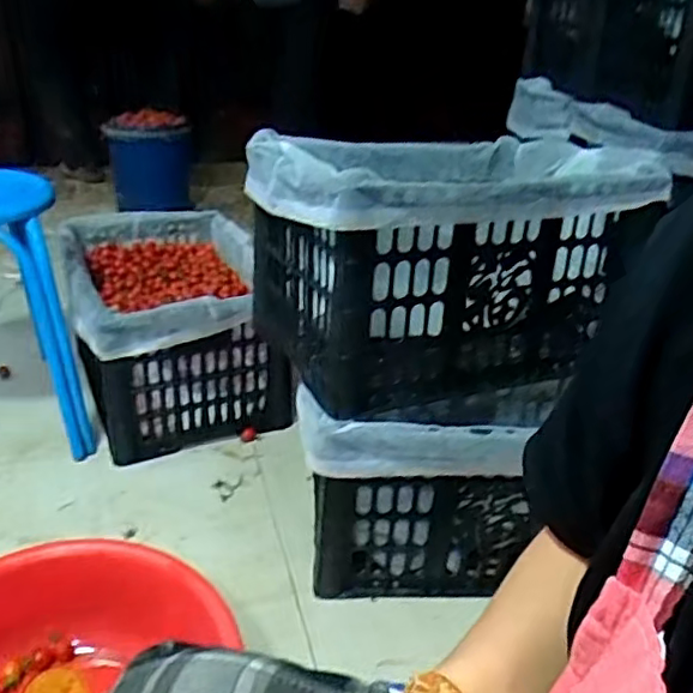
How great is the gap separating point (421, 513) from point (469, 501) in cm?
6.5

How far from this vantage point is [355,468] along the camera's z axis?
2.705 feet

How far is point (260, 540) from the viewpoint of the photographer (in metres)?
1.041

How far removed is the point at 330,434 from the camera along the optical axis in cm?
80.3

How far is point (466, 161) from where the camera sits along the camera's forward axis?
1.059 metres

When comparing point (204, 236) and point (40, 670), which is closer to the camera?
point (40, 670)

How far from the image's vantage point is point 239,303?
3.647 ft

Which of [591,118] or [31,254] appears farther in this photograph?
[591,118]

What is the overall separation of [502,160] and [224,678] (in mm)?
949

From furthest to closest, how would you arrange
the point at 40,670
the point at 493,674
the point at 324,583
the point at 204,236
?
the point at 204,236
the point at 324,583
the point at 40,670
the point at 493,674

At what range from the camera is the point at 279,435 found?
1.265 m

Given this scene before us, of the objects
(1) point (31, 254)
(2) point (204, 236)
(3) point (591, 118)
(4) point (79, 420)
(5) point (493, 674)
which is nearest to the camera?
(5) point (493, 674)

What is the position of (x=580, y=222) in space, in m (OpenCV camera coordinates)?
(0.294, -0.155, 0.857)

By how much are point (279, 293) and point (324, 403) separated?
0.225 m

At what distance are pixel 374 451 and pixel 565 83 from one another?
3.442 feet

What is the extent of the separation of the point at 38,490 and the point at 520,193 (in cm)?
85.9

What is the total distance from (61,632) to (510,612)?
62.9 centimetres

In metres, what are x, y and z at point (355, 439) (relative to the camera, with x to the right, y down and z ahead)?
(0.011, 0.110, 0.811)

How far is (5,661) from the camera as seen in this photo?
29.91 inches

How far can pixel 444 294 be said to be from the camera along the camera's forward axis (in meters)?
0.826

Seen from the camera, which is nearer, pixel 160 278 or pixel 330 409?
pixel 330 409

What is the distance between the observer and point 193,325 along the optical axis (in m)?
1.098

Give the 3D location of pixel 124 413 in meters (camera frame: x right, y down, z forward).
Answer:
(-0.372, 0.111, 1.145)
